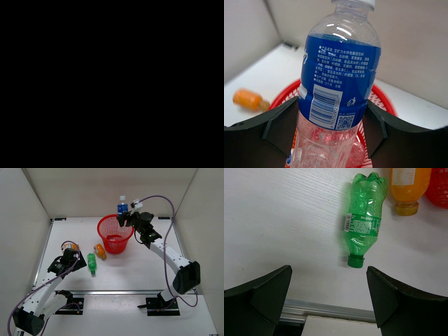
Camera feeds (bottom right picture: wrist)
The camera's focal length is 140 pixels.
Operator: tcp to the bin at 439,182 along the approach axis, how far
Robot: around 17.7 cm
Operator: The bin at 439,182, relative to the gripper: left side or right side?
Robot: right
